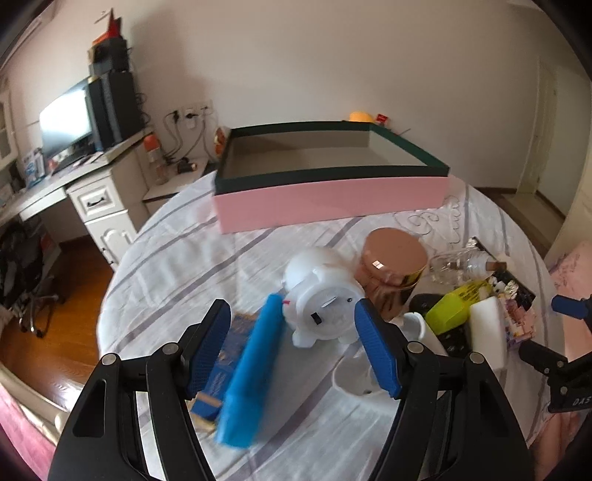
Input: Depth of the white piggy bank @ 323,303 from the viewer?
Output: 11.8 centimetres.
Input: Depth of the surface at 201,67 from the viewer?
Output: 87.7 centimetres.
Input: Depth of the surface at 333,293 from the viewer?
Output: 11.6 centimetres.
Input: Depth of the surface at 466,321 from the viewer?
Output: 11.8 centimetres.
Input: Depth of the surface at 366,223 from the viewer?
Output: 23.6 centimetres.
